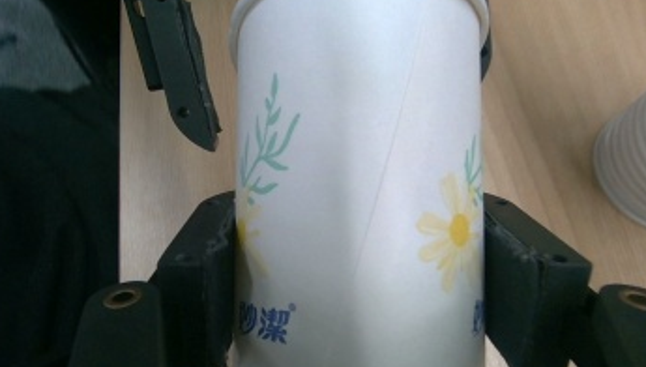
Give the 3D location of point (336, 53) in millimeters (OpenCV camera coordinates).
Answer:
(2, -23, 74)

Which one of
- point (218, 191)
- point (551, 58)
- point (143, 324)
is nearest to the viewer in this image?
point (143, 324)

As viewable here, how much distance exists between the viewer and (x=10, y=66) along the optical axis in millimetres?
986

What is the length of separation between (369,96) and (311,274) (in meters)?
0.033

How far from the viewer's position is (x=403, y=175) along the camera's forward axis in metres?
0.072

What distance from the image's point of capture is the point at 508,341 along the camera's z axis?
0.080 meters

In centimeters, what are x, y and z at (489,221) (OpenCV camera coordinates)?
(3.6, 0.8, 8.9)

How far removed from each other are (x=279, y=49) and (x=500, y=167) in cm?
17.8

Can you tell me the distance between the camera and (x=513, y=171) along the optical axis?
221 mm

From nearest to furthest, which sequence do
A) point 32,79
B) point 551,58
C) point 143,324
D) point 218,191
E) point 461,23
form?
point 143,324 < point 461,23 < point 218,191 < point 551,58 < point 32,79

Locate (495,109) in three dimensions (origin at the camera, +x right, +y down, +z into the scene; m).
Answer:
(0.098, -0.042, 0.234)

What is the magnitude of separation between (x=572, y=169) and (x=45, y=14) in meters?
1.255

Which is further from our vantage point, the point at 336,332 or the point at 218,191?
the point at 218,191

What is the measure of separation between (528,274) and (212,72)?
0.220 metres

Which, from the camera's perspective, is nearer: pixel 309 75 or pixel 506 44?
pixel 309 75

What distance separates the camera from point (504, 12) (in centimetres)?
25.9

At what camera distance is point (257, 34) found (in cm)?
8.2

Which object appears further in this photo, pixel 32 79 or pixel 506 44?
pixel 32 79

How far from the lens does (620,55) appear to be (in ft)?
0.807

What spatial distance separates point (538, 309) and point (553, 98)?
0.203m

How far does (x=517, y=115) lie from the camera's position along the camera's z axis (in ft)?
0.764

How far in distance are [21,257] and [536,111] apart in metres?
0.307

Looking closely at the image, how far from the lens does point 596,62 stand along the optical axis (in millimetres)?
244
